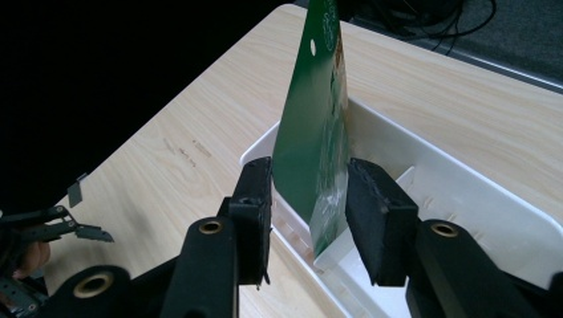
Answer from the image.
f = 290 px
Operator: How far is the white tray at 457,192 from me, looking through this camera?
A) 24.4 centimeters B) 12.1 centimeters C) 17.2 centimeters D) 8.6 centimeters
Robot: A
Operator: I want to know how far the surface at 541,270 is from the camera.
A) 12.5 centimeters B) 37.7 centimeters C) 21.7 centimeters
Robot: C
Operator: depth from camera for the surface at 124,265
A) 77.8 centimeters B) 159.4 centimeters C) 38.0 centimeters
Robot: C
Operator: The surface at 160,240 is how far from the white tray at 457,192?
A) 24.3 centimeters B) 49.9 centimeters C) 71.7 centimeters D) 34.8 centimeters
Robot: D
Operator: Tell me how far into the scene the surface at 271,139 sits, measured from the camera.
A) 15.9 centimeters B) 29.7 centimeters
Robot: B
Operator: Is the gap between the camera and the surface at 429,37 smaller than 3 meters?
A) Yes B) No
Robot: A
